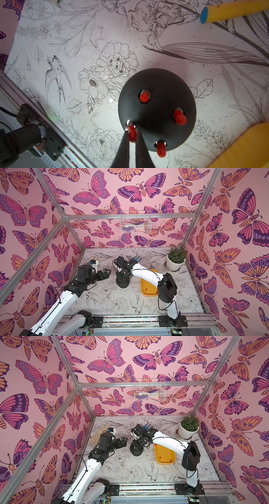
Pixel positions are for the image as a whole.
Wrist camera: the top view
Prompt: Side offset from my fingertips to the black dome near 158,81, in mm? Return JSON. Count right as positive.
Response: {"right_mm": 32}

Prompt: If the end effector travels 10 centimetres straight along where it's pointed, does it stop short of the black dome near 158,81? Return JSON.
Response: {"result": false}

